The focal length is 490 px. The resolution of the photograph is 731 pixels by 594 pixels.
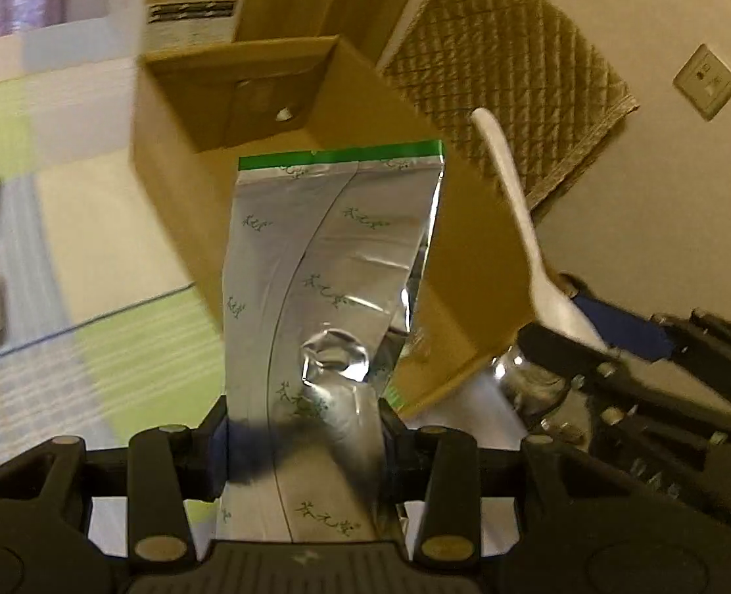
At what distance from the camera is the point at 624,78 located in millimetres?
654

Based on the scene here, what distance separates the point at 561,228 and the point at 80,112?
78.7cm

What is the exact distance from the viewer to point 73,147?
405mm

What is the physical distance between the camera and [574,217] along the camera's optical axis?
2.687ft

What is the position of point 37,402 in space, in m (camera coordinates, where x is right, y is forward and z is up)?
(-0.228, 0.284, -0.076)

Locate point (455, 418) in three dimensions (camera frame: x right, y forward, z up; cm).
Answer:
(8.0, 41.4, -10.4)

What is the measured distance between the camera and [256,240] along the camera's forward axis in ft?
0.401

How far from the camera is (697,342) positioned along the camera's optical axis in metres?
0.211

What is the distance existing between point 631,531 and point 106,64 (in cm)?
62.9

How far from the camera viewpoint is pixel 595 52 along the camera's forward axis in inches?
24.80

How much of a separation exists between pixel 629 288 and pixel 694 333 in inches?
25.30

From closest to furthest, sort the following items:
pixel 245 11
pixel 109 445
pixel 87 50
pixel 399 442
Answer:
pixel 399 442 < pixel 109 445 < pixel 87 50 < pixel 245 11

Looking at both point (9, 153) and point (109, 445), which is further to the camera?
point (9, 153)

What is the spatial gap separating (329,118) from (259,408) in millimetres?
439

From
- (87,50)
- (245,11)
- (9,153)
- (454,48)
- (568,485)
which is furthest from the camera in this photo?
(454,48)

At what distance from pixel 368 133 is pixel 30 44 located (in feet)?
1.477

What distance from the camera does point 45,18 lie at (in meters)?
1.083

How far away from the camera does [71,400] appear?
29.6 centimetres

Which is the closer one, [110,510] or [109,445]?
[110,510]

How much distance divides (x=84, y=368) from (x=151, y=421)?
6.4 cm

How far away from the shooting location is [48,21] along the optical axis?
3.601 ft

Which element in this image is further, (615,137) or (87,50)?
(615,137)

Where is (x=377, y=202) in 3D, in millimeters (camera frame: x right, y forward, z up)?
(3, 120, 23)
